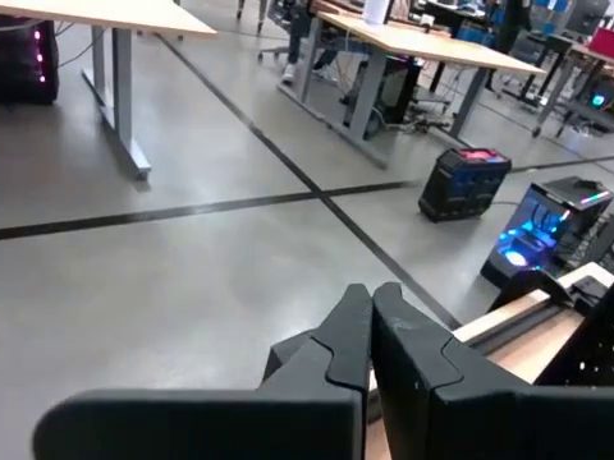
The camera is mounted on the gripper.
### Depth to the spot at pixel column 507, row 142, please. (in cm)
About 374.8 centimeters.

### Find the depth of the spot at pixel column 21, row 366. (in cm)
About 116.6 centimeters.

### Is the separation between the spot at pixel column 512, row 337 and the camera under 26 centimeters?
No.

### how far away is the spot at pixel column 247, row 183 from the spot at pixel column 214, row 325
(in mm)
About 1005 millimeters.

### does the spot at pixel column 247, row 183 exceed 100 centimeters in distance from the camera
Yes.

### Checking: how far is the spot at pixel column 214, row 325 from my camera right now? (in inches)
About 55.7 inches.

